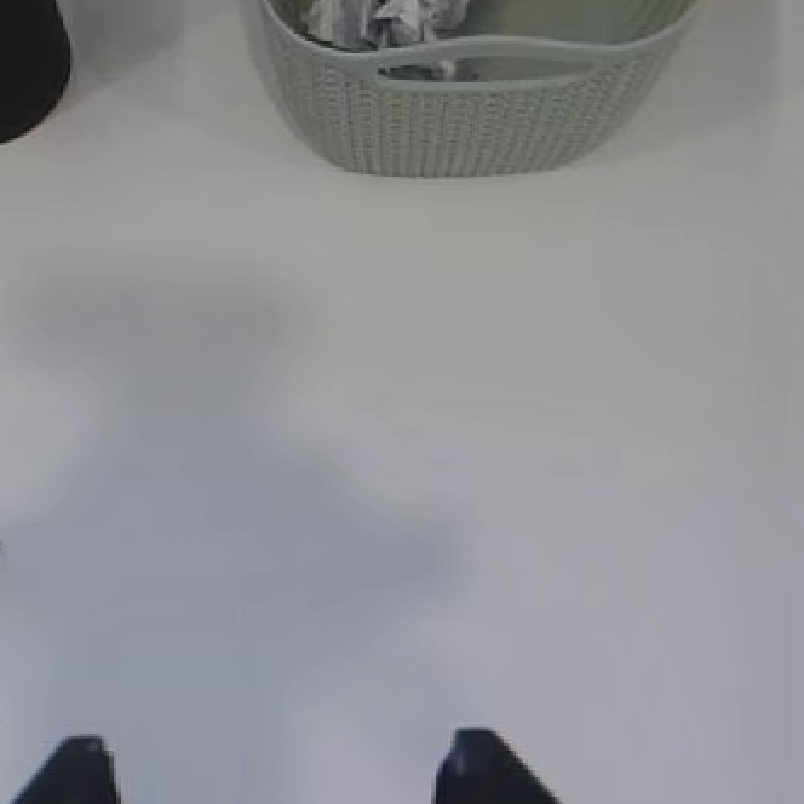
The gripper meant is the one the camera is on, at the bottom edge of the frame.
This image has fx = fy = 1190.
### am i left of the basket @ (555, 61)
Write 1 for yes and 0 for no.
1

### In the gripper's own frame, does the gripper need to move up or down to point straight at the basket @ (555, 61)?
up

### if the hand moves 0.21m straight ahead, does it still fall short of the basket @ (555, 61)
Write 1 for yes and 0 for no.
1

